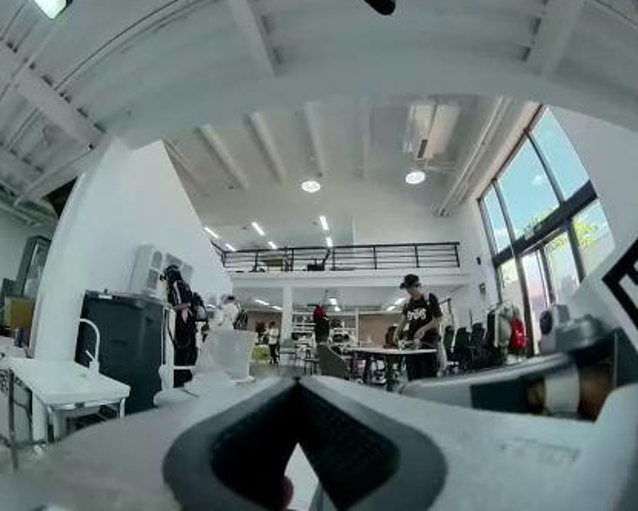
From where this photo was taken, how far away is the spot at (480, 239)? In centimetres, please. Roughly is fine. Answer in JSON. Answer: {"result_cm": 520}
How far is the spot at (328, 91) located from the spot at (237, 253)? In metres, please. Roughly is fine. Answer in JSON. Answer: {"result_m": 6.71}
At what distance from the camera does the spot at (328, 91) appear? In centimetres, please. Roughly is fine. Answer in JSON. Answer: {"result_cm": 130}
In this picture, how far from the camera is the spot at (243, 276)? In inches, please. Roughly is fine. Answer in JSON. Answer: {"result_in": 264}
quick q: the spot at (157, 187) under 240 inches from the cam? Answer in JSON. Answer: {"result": true}
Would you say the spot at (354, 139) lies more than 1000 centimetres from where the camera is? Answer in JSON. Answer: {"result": false}
